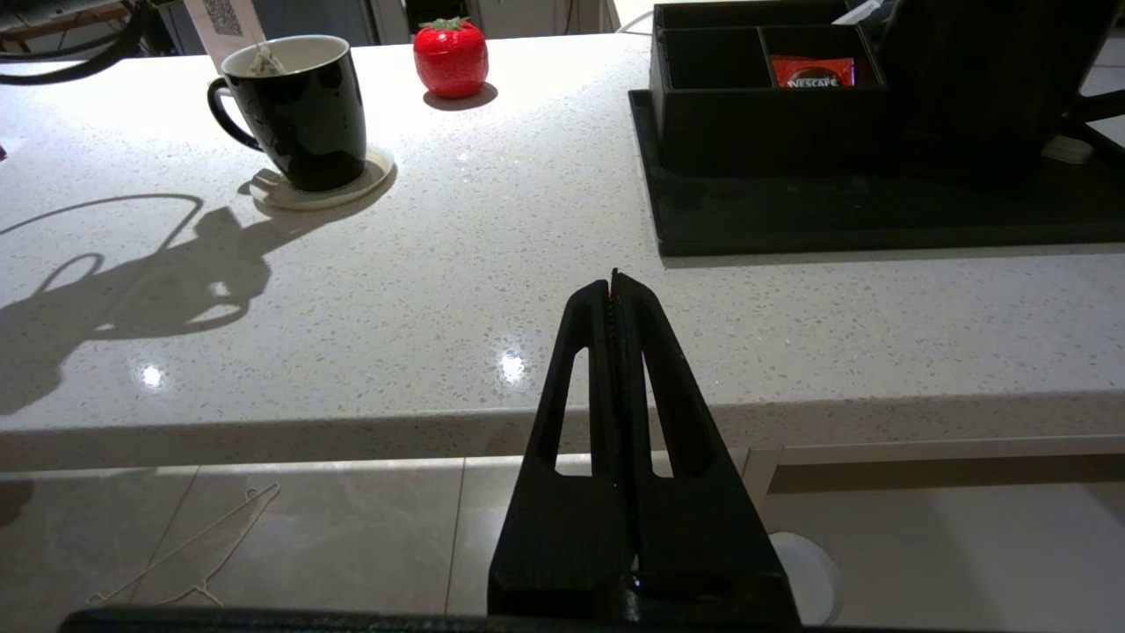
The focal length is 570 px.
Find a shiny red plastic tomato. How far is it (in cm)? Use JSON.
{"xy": [451, 51], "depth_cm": 53.5}
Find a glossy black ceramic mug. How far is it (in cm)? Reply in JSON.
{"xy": [299, 104], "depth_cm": 39.2}
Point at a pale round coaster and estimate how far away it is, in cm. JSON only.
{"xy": [275, 192], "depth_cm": 44.9}
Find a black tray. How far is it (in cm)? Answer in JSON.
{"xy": [721, 216], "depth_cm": 38.0}
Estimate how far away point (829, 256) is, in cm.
35.2
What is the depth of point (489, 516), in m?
1.127
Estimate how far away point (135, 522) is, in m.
1.159
